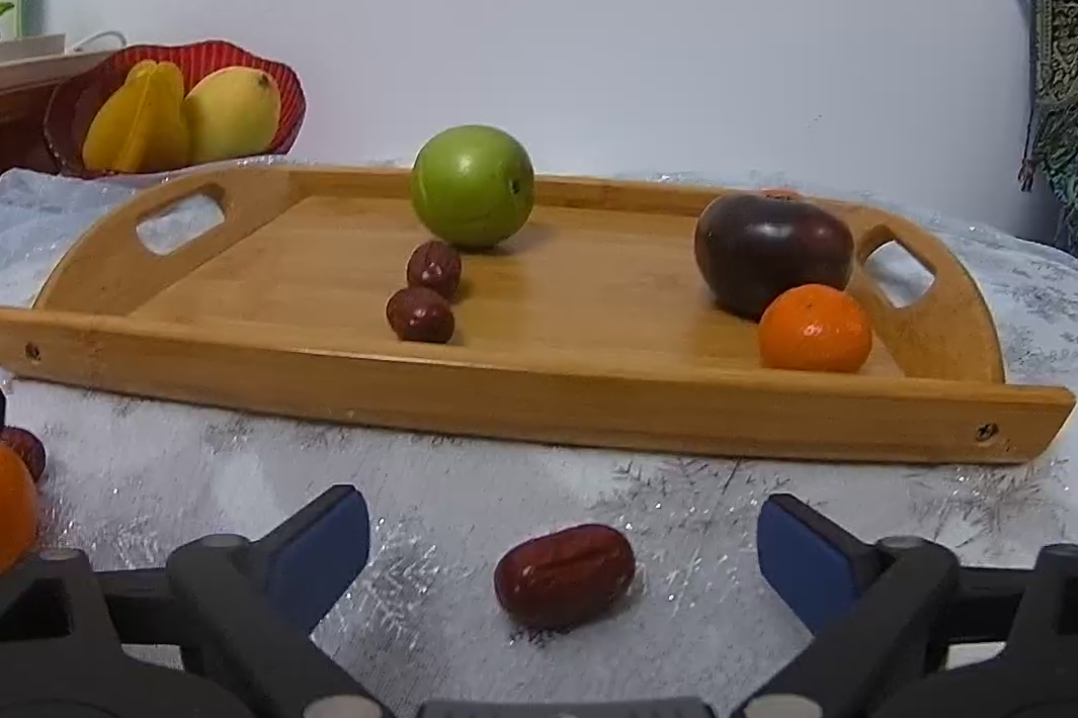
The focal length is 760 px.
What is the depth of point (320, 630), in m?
0.154
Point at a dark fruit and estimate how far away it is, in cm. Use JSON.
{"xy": [773, 250], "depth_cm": 27.6}
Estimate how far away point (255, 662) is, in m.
0.064
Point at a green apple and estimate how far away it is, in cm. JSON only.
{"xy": [475, 186], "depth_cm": 33.3}
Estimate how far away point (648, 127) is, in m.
0.730
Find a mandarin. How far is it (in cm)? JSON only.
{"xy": [814, 328], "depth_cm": 22.8}
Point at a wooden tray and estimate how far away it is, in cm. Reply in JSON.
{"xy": [515, 396], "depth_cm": 21.3}
